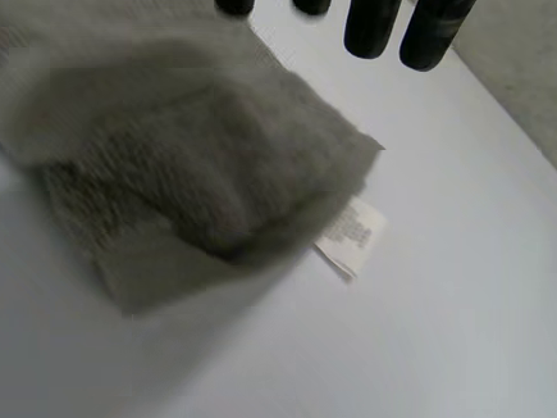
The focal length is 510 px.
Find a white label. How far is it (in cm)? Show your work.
Pixel: (354, 237)
Opposite edges: (334, 221), (369, 252)
Size in the image = √((369 − 334)² + (252 − 221)²) = 47 px
Real size ≈ 3.0 cm
Distance from the camera = focal length × real size / size in the image = 510 × 3.0 / 47 = 32.6 cm
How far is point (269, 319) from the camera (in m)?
0.25
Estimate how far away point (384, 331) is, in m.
0.29
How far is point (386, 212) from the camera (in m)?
0.35
